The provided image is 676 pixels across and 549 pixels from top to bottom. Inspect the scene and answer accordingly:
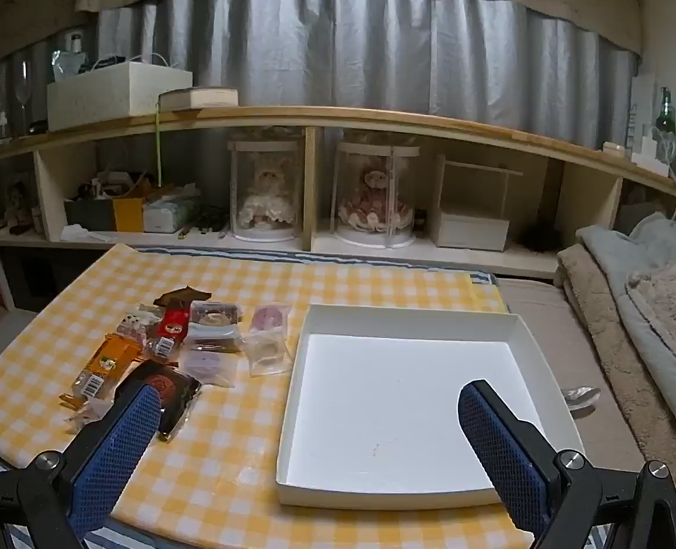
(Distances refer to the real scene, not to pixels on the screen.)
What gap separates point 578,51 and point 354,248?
90.6cm

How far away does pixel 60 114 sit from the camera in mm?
575

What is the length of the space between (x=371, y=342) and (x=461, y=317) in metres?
0.133

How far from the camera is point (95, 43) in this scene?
2.504 ft

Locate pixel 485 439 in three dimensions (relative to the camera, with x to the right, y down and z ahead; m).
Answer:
(0.040, 0.043, 0.082)

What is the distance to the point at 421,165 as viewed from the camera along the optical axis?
2.595 ft

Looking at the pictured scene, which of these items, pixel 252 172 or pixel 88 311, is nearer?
pixel 88 311

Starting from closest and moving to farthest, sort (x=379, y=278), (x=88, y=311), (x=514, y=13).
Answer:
(x=88, y=311), (x=379, y=278), (x=514, y=13)

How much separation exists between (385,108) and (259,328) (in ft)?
2.170

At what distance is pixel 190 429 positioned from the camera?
1.115ft

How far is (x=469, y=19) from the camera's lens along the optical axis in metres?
0.740

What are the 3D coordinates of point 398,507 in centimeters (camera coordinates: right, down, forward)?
(5.8, 20.8, 27.2)

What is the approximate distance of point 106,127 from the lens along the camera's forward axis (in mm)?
594

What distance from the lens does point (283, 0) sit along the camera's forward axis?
29.29 inches

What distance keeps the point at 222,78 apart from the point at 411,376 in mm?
849

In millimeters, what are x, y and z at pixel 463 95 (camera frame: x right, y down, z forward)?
(336, -466, 824)

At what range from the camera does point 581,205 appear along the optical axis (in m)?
0.758

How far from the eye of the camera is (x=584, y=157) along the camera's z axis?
59.6 cm

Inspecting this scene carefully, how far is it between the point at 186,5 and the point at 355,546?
1182 mm

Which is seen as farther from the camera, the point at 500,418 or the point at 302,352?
the point at 302,352

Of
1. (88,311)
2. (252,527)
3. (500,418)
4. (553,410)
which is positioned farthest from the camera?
(88,311)

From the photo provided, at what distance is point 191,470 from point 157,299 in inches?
11.25

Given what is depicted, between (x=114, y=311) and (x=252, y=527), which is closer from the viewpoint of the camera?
(x=252, y=527)
